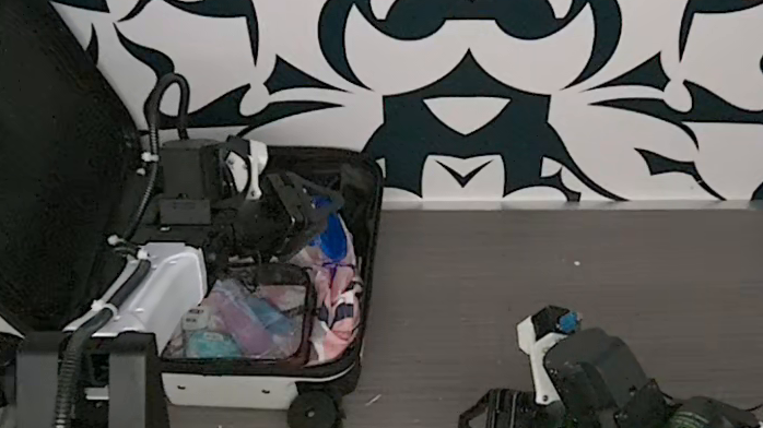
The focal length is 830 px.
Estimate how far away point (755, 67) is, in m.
1.115
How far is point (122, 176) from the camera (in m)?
1.134
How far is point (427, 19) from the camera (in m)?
1.062
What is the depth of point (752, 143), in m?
1.210
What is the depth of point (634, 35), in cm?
109.2
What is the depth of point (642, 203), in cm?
127.2
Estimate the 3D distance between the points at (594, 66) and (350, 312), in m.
0.471
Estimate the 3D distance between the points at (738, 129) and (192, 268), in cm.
81.6
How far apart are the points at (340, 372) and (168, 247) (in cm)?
28.1
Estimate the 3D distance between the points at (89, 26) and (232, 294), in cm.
39.1
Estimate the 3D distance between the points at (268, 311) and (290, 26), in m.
0.366
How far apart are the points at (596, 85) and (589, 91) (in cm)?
1.5
